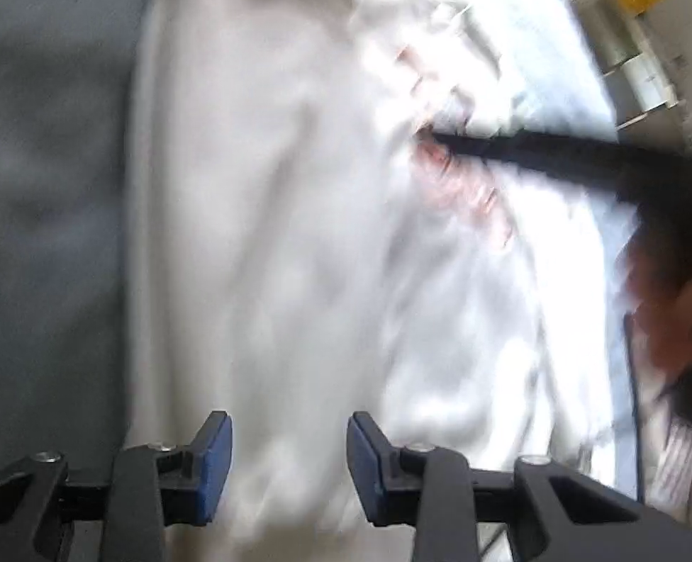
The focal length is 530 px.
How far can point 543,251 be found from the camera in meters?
0.475

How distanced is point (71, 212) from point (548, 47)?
2.996 ft

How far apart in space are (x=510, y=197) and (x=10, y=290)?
15.98 inches

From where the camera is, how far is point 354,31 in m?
0.358

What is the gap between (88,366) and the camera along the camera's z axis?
0.172 metres

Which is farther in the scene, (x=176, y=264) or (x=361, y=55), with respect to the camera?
(x=361, y=55)

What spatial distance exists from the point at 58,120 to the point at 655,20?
8.503 feet

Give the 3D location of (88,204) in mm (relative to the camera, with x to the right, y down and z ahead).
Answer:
(-97, -30, 183)

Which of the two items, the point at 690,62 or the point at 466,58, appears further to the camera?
the point at 690,62

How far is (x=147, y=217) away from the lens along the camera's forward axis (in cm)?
19.9

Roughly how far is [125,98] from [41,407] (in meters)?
0.135

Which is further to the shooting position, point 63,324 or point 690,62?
point 690,62

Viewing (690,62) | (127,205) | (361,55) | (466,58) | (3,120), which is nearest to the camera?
(3,120)

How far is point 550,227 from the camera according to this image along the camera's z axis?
0.511 m

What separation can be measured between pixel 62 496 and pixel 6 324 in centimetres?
9.2

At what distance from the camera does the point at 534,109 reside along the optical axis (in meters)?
0.615

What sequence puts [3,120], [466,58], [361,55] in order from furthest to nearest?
[466,58]
[361,55]
[3,120]

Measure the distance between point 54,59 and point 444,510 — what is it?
21.6 cm

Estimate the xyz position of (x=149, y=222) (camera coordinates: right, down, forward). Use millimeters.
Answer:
(-77, -24, 198)

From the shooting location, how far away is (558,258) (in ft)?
1.650

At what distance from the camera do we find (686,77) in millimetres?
1902

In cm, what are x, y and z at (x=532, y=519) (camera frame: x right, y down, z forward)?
(3.2, 3.8, 7.7)

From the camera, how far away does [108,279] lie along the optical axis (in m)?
0.186
